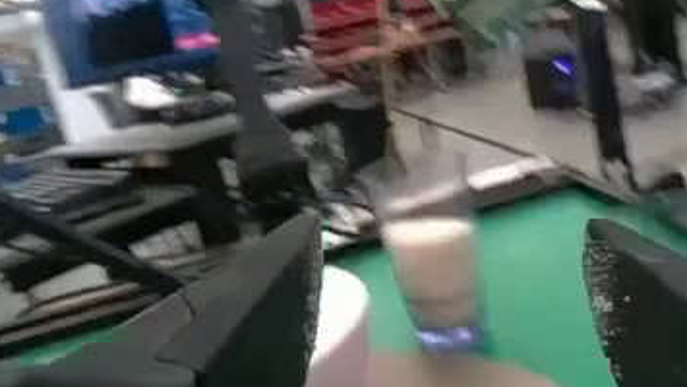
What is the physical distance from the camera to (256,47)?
2.434 feet

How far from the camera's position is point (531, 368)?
1.505 ft

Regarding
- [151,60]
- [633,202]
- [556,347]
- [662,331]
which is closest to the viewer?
[662,331]

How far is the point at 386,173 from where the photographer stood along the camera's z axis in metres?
0.51

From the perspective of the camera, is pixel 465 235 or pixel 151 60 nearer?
pixel 465 235

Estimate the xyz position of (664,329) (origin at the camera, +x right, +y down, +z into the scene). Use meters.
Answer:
(0.041, 0.017, 0.078)

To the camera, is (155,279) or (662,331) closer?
(662,331)

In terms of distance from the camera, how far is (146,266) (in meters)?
0.75

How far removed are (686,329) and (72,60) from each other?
1.71m

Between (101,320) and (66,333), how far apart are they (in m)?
0.04

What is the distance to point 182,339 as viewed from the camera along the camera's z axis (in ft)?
0.22

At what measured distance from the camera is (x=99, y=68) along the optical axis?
154.1 centimetres

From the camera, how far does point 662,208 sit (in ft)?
2.08

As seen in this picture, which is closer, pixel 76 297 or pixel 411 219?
pixel 411 219

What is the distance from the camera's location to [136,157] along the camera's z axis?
4.086 ft

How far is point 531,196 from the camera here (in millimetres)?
816

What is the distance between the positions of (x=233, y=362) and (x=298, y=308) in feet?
0.08

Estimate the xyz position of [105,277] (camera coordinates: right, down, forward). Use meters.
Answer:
(-0.331, 0.116, 0.924)

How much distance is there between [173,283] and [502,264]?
0.38 meters

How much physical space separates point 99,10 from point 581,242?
1242 millimetres

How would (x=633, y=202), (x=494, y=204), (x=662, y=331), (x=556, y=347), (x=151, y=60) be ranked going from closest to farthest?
1. (x=662, y=331)
2. (x=556, y=347)
3. (x=633, y=202)
4. (x=494, y=204)
5. (x=151, y=60)

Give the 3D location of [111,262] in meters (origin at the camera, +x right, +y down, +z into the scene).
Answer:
(-0.262, 0.076, 0.746)

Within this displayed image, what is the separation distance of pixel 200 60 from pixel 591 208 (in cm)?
90.1
